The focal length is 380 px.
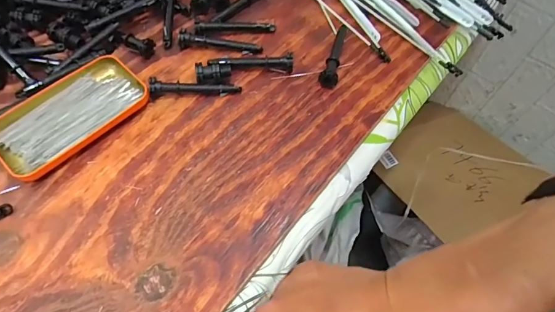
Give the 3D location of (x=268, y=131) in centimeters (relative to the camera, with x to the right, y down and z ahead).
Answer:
(-1.0, -2.6, 40.0)

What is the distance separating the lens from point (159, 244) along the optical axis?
0.337 meters

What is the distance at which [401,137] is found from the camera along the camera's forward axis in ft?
3.102

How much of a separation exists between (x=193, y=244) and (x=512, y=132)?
99.9 centimetres

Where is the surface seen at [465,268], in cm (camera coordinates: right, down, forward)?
(8.7, 5.2, 17.8)

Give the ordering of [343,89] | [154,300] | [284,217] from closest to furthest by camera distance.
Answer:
[154,300]
[284,217]
[343,89]

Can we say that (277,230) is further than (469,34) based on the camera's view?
No

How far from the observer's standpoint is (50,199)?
13.95 inches

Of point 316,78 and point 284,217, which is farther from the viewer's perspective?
point 316,78

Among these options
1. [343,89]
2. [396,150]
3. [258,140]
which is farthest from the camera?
[396,150]

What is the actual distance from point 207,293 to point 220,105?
0.634ft

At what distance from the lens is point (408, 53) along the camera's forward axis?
0.470 metres

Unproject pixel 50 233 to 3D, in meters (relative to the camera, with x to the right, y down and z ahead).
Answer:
(-0.200, 0.068, 0.339)

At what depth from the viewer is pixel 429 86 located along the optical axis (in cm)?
47.4

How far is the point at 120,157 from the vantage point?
377mm

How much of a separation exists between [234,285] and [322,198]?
0.397 feet

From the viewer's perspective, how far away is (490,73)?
952 mm

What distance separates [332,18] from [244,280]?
13.32 inches

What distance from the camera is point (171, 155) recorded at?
38.1cm

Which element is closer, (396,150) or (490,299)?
(490,299)

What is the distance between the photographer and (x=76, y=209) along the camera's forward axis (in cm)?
35.0

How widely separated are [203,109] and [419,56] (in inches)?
10.51

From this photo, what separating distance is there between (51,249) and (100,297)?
64mm
